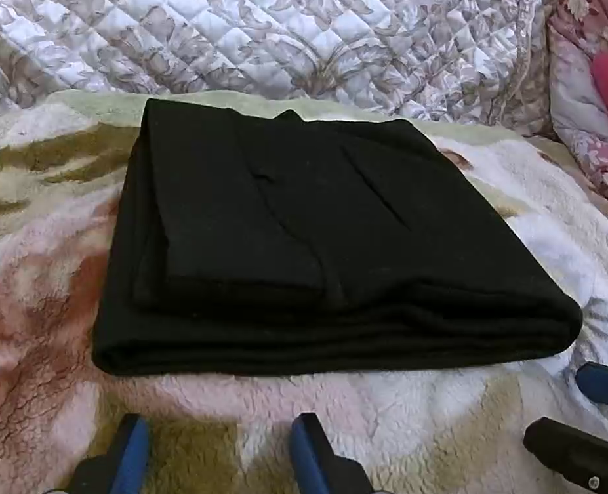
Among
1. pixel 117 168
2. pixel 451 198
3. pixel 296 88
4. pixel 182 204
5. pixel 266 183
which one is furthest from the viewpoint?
pixel 296 88

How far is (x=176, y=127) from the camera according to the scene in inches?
8.23

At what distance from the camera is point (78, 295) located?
0.151 meters

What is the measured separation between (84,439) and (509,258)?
0.671 ft

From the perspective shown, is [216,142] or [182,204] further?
[216,142]

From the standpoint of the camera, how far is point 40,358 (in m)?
0.126

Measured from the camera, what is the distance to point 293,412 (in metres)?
0.124

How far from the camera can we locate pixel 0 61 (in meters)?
0.295

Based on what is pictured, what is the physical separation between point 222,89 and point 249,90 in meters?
0.028

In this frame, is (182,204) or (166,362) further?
(182,204)

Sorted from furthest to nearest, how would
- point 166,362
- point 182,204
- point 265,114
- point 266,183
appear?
point 265,114 → point 266,183 → point 182,204 → point 166,362

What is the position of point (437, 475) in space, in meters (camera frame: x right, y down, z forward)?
(0.048, 0.072, 0.114)

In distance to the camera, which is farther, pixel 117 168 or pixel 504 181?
pixel 504 181

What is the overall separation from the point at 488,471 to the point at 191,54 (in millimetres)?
408

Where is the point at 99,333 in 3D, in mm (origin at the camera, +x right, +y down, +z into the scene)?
(-64, 26, 113)

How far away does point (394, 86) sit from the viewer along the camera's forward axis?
45.6cm

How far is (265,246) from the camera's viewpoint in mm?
136

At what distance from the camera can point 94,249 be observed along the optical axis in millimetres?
174

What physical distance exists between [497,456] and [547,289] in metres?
0.087

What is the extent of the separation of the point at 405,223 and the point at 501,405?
0.304ft

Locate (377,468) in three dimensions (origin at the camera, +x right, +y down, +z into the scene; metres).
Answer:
(0.026, 0.068, 0.114)

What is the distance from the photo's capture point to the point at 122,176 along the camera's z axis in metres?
0.245

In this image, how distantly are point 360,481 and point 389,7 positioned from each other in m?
0.458
